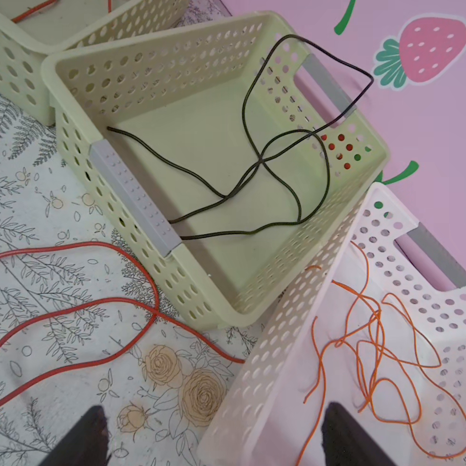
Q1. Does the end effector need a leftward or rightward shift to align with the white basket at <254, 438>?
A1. right

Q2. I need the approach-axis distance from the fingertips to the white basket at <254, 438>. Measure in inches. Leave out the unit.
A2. 1.9

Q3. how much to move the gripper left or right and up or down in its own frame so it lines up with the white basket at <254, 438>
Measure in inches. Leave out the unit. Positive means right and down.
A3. 0.9, 3.1

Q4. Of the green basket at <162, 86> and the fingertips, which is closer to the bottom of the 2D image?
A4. the fingertips

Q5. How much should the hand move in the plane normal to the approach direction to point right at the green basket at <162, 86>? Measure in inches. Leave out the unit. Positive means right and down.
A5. -1.9, -2.9

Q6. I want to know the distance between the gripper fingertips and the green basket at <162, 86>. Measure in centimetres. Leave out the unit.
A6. 29.9

